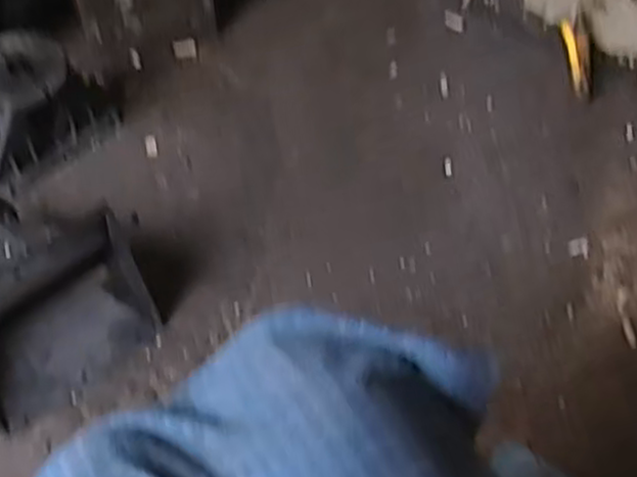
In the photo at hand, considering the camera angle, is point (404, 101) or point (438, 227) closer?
point (438, 227)

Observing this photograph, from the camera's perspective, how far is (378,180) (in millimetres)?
1140

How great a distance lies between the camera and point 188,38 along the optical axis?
122.9cm

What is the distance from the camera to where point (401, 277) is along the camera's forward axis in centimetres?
104.9

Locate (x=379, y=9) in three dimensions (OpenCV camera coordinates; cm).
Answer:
(9.9, -37.2, 129.5)

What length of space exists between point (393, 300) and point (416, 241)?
98 millimetres

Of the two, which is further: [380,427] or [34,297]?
[34,297]

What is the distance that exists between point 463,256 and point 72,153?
1.898 feet

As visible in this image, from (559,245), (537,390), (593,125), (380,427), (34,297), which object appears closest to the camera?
(380,427)

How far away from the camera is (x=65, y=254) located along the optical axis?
0.815 meters

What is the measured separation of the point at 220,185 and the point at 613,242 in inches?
21.72

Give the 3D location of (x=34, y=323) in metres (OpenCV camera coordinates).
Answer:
(-0.341, 0.102, 0.904)

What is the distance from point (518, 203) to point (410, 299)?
0.734 ft

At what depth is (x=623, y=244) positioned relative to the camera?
1078 millimetres

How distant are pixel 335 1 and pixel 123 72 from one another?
36.9 centimetres

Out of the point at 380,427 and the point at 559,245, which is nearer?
the point at 380,427

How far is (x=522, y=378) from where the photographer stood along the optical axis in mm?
974

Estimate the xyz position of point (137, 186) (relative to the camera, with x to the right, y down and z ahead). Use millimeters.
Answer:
(-257, -74, 1093)

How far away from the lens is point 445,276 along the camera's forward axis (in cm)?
105.3

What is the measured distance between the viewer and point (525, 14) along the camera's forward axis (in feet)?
4.263

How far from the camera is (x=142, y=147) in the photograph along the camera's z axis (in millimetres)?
1132

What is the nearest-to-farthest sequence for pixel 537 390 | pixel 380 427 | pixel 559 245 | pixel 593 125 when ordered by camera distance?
pixel 380 427 < pixel 537 390 < pixel 559 245 < pixel 593 125

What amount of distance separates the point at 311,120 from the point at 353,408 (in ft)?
2.611
